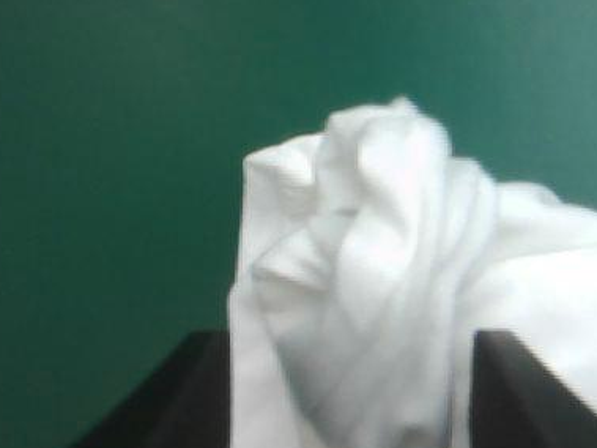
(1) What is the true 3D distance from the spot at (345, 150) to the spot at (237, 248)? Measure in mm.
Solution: 35 millimetres.
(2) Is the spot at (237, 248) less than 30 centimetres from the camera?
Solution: Yes.
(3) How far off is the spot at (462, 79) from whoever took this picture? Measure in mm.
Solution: 171 millimetres.
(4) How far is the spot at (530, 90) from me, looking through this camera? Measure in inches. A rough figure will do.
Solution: 6 inches.
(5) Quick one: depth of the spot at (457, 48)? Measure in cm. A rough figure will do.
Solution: 17 centimetres.
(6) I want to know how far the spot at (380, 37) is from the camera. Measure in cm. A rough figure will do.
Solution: 18 centimetres.
